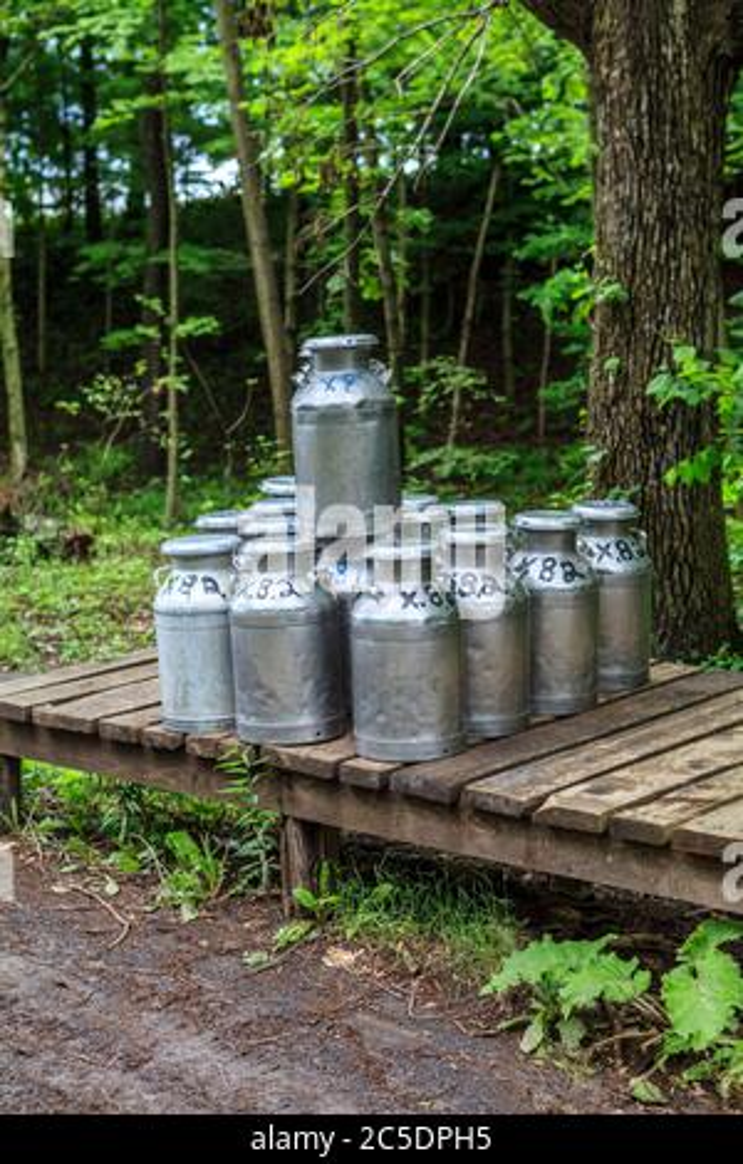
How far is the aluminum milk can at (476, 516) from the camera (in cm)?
414.1
